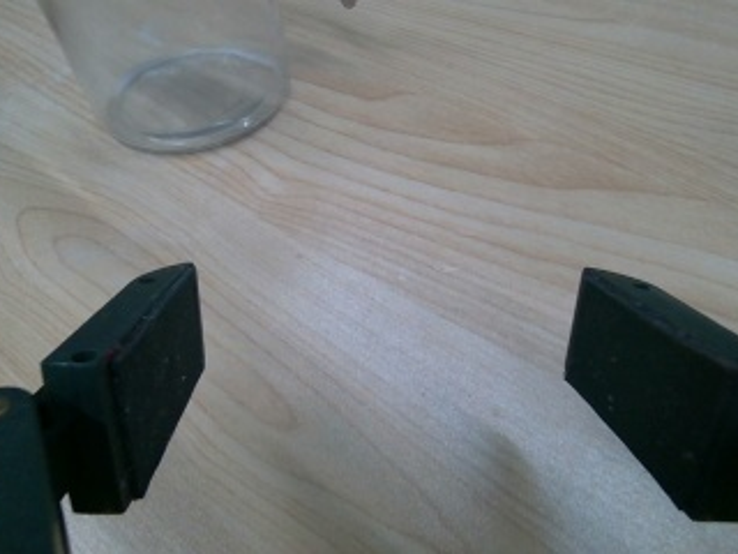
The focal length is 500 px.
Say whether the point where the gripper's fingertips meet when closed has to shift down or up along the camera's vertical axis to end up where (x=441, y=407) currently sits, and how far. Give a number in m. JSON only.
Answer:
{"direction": "down", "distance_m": 0.026}

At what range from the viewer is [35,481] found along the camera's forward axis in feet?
0.15

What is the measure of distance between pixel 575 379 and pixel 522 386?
31 mm

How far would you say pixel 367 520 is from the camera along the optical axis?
4.30 inches

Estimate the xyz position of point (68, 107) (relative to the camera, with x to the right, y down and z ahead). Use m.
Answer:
(-0.125, -0.071, 0.201)

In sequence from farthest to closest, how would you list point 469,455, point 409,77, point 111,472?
1. point 409,77
2. point 469,455
3. point 111,472

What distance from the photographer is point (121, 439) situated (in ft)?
0.21

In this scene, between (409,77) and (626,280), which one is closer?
(626,280)

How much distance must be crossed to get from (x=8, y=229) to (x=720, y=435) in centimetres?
19.4

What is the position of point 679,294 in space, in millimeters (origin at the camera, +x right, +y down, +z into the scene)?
(86, 5, 144)

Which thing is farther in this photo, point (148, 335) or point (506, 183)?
point (506, 183)

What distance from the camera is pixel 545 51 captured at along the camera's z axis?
21.7cm

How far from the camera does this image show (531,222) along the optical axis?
16.0 centimetres

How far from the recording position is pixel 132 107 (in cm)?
16.5

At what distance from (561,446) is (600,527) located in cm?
1.8

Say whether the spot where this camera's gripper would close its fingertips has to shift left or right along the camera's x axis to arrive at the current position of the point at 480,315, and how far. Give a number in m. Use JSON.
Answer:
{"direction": "right", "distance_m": 0.028}

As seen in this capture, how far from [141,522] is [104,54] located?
13.1 cm

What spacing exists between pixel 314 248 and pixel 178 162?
6.6cm

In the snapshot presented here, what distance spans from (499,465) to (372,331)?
1.79 inches

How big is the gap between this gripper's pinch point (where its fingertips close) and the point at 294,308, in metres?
0.04

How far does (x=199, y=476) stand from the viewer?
0.376 ft

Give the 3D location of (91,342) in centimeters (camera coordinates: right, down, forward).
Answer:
(-3.7, 0.9, 6.4)

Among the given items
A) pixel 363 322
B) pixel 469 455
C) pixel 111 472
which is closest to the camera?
pixel 111 472

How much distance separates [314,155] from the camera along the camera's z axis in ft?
0.59

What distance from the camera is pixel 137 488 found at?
6.6 cm

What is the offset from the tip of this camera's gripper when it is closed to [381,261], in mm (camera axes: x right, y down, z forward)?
(1, -11, 39)

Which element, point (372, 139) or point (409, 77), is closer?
point (372, 139)
